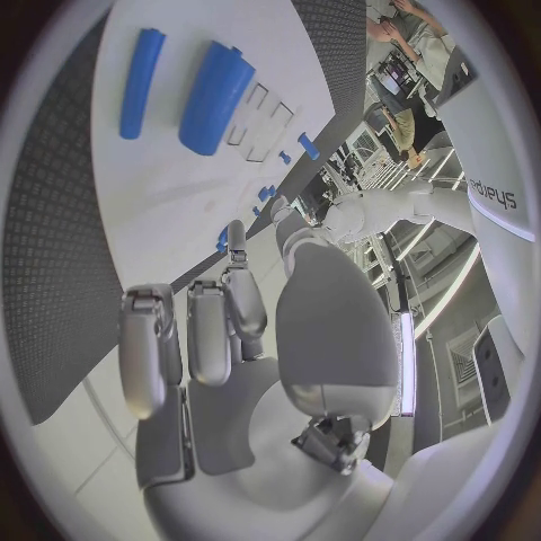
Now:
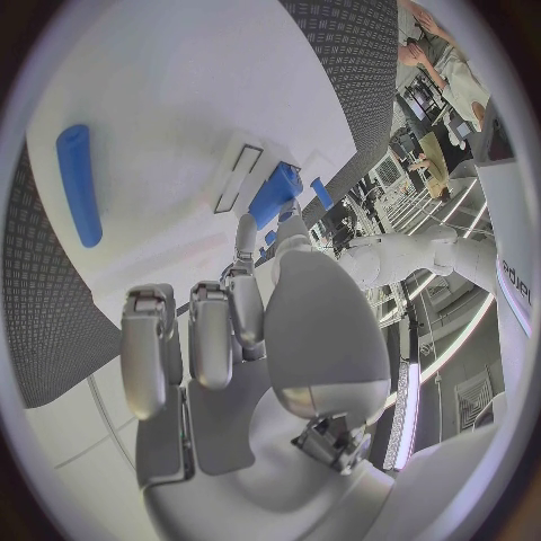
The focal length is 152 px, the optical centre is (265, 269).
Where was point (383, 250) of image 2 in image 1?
[366, 203]
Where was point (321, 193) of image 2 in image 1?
[309, 147]
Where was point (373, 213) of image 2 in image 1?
[353, 179]
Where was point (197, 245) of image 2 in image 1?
[204, 187]
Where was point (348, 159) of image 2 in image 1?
[328, 120]
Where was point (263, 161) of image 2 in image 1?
[267, 100]
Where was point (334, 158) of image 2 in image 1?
[316, 116]
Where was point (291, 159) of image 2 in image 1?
[286, 105]
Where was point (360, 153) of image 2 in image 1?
[338, 115]
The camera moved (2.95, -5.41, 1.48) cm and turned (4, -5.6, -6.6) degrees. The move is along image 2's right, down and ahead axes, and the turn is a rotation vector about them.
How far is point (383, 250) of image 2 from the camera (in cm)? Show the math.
Same point in image 1: (366, 203)
Lens distortion: too large to triangulate
Depth by eye ≈ 30.9 cm
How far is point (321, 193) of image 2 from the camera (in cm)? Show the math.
Same point in image 1: (309, 147)
Lens distortion: too large to triangulate
Depth by eye ≈ 21.0 cm
